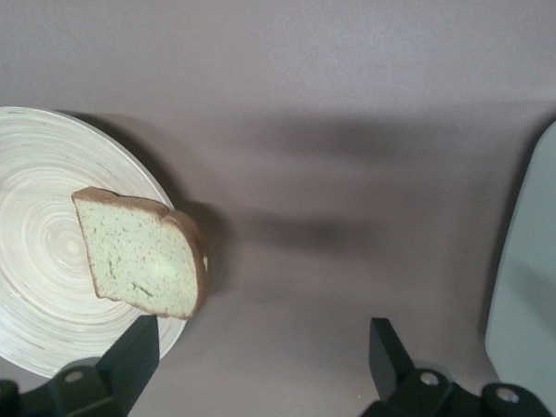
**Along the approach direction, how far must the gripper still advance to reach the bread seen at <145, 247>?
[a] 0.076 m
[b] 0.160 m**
[b]

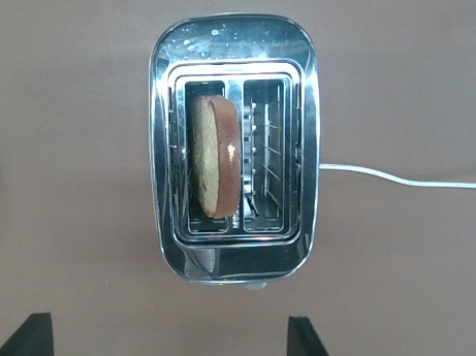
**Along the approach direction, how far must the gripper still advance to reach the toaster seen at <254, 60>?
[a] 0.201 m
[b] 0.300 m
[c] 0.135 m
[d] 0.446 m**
[a]

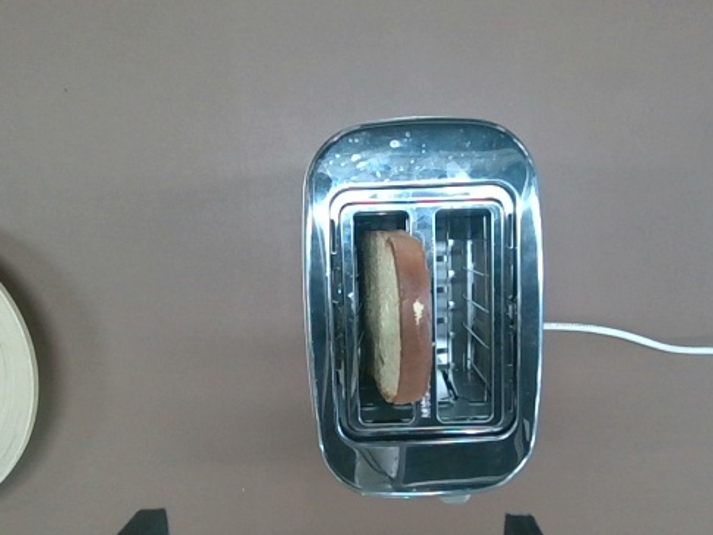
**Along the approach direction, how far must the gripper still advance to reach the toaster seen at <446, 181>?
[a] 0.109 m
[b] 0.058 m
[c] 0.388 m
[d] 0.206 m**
[d]

